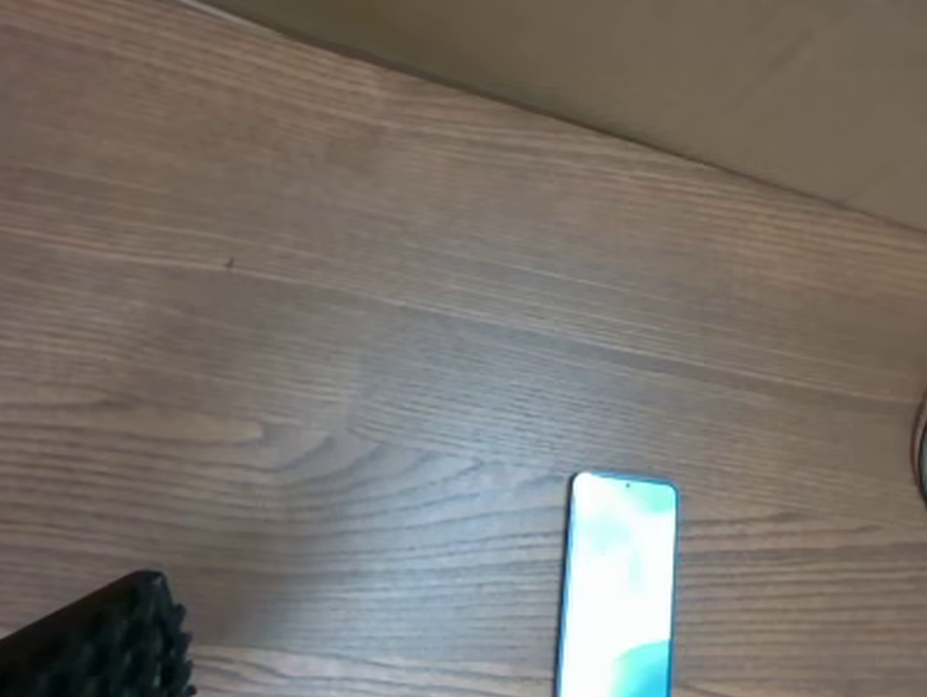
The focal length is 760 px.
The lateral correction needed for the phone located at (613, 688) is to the right.
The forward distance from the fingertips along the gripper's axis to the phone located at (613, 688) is 10in.
